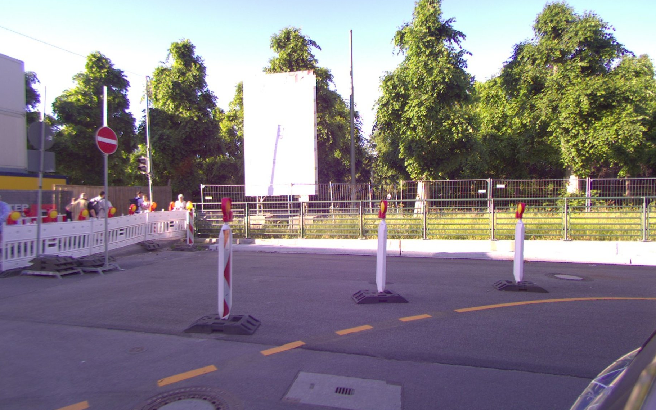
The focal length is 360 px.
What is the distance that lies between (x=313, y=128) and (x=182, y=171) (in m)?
10.0

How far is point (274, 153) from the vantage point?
14.6m

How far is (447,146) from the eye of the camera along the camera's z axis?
17.7 metres

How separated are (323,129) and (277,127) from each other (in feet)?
10.9

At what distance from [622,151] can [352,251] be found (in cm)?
2106

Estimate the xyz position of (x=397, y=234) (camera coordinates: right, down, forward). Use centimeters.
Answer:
(230, 96, 1196)

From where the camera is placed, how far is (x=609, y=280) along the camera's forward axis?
731 cm

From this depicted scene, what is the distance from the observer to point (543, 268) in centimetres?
837

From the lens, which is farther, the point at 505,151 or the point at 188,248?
the point at 505,151

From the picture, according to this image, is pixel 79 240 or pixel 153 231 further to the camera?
pixel 153 231

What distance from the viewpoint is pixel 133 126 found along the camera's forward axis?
1882cm

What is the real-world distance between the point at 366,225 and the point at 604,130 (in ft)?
36.2

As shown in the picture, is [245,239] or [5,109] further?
[5,109]

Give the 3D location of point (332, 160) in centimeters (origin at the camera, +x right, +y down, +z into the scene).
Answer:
(29, -323, 2668)

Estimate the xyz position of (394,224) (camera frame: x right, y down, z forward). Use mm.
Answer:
(2298, 640, 12488)

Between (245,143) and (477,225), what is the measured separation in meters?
9.36

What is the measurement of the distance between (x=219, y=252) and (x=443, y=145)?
12317mm

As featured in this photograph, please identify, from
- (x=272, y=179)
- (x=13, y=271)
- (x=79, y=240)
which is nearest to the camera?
(x=13, y=271)

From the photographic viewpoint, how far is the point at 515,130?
943 inches

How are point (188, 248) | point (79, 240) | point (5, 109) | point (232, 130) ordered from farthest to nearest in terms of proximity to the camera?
point (232, 130) → point (5, 109) → point (188, 248) → point (79, 240)

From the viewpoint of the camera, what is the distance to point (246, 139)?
48.6ft

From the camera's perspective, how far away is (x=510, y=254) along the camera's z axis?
10194 mm

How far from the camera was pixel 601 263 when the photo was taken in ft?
30.3
